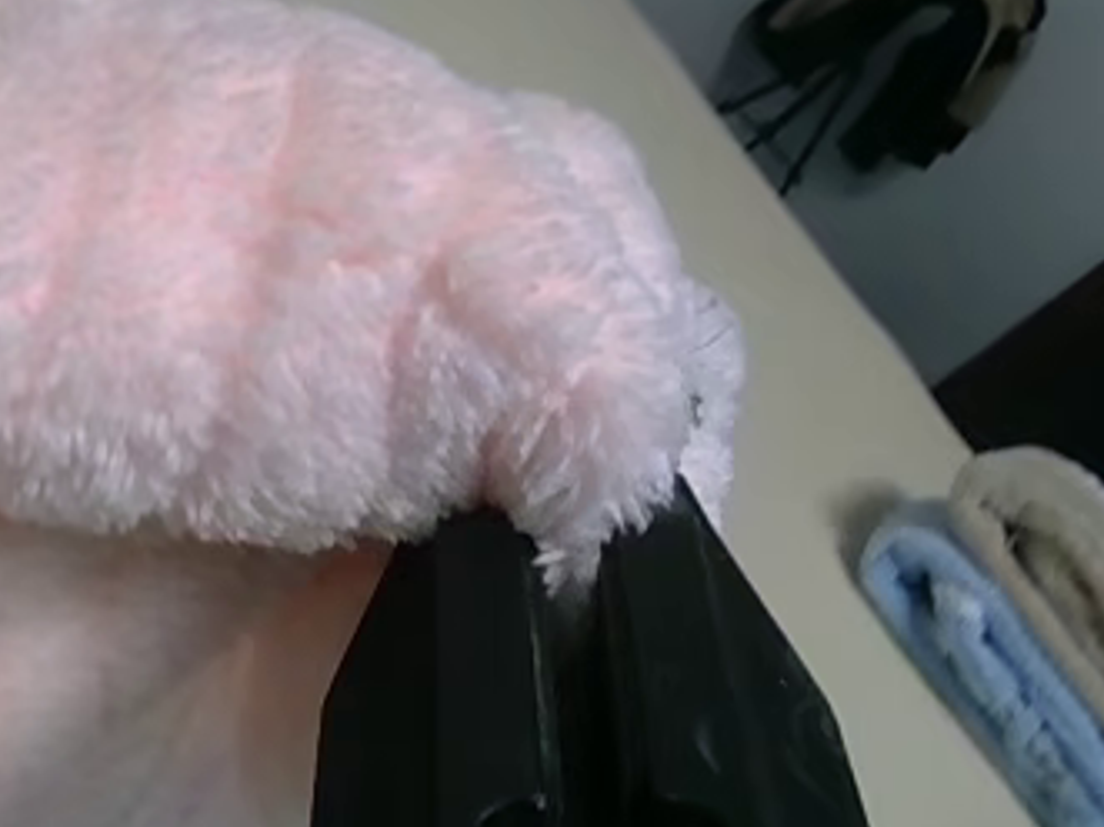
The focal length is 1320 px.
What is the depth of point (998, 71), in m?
1.839
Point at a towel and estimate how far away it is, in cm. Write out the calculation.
Location: (1098, 811)
Edges: (967, 729), (1052, 665)
Span in the image = sqrt((1052 - 967)^2 + (729 - 665)^2) = 106 px
Real span: about 4.4 cm
Distance from the camera = focal length * real span / span in the image = 1320 * 4.4 / 106 = 54.8 cm
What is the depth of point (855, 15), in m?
1.865
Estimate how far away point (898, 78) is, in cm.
188.7
